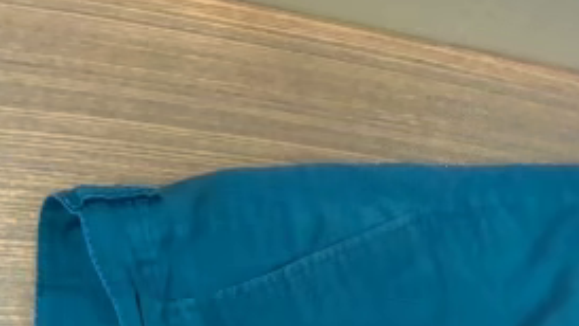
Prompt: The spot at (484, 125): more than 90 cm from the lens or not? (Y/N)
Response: N

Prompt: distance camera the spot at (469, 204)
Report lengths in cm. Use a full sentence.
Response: In this image, the depth of the spot at (469, 204) is roughly 40.2 cm.

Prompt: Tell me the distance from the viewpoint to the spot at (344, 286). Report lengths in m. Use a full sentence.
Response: From the lens, the spot at (344, 286) is about 0.349 m away.

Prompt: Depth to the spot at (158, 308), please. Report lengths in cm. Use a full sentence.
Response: The camera is separated from the spot at (158, 308) by 31.0 cm.

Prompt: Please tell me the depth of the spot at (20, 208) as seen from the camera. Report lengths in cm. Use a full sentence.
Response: Along the camera's viewing axis, the spot at (20, 208) is 31.7 cm out.

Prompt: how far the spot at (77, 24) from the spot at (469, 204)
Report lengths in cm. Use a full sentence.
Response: The actual distance between the spot at (77, 24) and the spot at (469, 204) is close to 24.4 cm.

